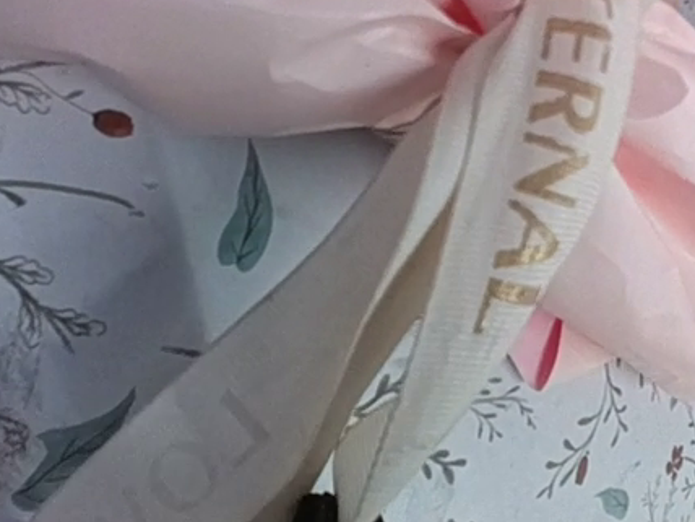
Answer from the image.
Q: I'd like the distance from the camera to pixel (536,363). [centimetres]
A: 15.8 cm
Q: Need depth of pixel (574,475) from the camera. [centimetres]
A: 16.9 cm
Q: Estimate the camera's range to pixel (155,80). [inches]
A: 3.1 in
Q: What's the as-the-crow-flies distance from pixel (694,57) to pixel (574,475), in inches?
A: 5.4 in
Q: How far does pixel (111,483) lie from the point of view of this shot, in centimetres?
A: 7.7 cm
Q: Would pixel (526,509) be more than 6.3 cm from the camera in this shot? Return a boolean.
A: True
